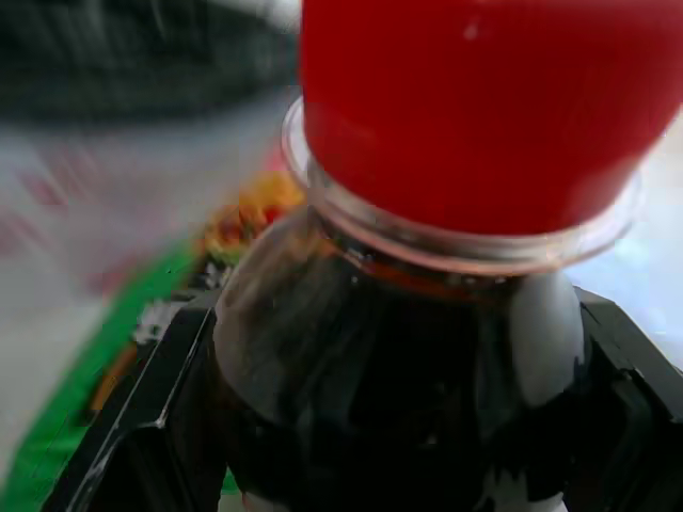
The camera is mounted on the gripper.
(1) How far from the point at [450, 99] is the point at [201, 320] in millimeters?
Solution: 51 mm
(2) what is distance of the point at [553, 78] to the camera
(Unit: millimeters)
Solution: 49 mm
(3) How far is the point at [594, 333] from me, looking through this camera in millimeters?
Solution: 66 mm
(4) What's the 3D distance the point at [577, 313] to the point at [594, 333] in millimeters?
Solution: 4 mm
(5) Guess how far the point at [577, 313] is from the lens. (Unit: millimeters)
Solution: 67 mm
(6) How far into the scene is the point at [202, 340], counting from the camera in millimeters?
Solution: 67 mm
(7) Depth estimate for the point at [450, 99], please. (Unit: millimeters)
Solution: 52 mm
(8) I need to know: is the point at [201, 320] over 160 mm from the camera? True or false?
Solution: false
